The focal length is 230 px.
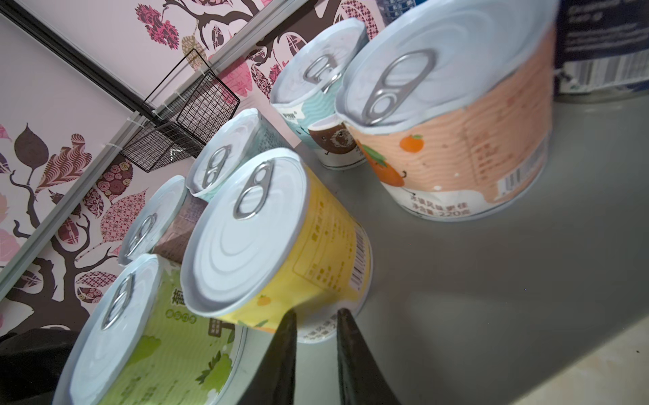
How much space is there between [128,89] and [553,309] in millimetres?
919

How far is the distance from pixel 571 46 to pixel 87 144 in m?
0.886

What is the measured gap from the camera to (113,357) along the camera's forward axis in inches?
4.03

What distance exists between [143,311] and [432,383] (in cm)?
12.7

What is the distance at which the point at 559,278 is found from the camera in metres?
0.079

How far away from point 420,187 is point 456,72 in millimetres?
42

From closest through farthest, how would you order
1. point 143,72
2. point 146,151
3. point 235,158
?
1. point 235,158
2. point 143,72
3. point 146,151

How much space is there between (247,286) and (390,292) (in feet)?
0.223

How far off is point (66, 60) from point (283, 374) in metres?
0.896

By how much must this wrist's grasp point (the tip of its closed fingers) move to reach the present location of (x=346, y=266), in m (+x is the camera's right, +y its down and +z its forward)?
(0.015, -0.021, 0.003)

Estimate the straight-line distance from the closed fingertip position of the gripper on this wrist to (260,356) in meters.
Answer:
0.060

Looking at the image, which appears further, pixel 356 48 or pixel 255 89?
pixel 255 89

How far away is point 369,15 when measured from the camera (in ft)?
1.236

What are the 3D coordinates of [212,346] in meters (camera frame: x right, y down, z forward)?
(-0.057, 0.081, 0.127)

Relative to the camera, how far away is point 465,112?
66 mm

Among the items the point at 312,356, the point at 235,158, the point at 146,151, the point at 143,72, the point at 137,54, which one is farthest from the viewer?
the point at 146,151

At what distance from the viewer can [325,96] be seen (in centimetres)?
12.9

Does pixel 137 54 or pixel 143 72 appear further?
pixel 143 72

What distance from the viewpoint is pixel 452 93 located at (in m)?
0.068

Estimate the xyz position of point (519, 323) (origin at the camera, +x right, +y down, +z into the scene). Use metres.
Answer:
(0.071, 0.043, 0.079)

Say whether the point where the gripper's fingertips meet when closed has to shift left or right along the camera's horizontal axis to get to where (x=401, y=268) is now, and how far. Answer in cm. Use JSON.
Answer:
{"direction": "right", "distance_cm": 4.3}

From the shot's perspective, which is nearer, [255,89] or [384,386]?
[384,386]

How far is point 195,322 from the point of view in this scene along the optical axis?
0.122 metres

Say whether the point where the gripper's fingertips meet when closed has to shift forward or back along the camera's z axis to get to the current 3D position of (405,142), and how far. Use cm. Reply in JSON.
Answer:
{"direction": "back", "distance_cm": 1.7}

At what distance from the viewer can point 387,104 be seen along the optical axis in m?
0.084

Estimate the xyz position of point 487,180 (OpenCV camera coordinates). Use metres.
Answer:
(0.065, -0.004, 0.085)

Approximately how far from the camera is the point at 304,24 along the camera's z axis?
0.415m
